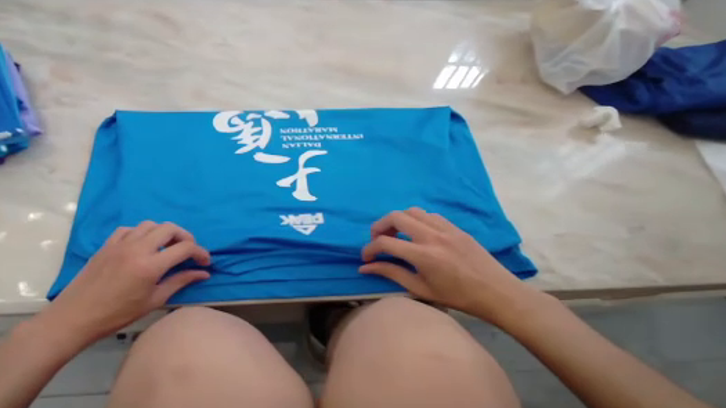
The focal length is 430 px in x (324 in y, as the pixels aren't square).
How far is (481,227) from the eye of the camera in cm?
51.7

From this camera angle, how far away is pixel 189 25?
2.188ft

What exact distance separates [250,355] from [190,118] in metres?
0.443

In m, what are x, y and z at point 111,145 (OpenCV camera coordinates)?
(-0.316, -0.097, 0.490)

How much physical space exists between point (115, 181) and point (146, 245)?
161mm

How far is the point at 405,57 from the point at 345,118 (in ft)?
0.778

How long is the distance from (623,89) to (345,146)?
431 mm

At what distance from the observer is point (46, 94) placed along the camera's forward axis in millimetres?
538

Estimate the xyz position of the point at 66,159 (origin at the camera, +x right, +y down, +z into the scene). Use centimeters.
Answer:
(-37.8, -7.5, 48.9)

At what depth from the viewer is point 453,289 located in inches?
15.79

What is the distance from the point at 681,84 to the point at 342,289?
0.606 meters

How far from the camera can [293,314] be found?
0.697 metres

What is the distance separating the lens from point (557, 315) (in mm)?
391

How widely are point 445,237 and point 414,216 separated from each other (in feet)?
0.123

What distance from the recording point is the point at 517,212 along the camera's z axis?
0.595 m

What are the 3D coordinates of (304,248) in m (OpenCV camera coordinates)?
(-0.065, 0.063, 0.457)

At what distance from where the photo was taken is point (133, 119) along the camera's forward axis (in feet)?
1.700

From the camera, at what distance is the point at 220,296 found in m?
0.424
